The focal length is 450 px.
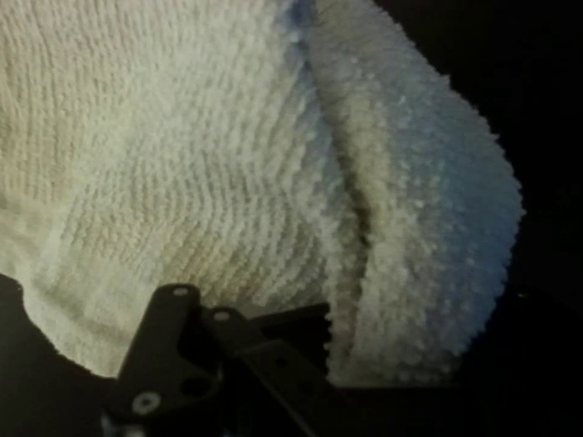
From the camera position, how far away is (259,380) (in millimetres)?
89

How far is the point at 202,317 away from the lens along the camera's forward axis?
0.381 feet

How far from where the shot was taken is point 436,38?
143 millimetres

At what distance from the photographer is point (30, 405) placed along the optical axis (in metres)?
0.259

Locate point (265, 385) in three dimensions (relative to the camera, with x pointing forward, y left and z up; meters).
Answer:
(0.087, 0.005, -0.033)

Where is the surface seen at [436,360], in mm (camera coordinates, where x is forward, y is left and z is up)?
(107, -34, -34)

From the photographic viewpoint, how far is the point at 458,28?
140 mm

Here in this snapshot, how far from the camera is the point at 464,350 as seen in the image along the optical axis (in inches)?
4.28

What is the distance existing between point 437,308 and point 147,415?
0.068 meters

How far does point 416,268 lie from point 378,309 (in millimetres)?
14

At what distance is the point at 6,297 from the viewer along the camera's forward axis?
226 millimetres

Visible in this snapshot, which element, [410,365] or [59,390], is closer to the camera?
[410,365]

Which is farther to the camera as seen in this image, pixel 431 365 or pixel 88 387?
pixel 88 387

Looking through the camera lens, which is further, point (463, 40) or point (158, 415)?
point (463, 40)

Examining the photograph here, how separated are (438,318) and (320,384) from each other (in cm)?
3.6

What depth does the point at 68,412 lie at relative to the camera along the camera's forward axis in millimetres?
255

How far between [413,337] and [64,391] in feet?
0.735

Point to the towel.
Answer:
(211, 158)
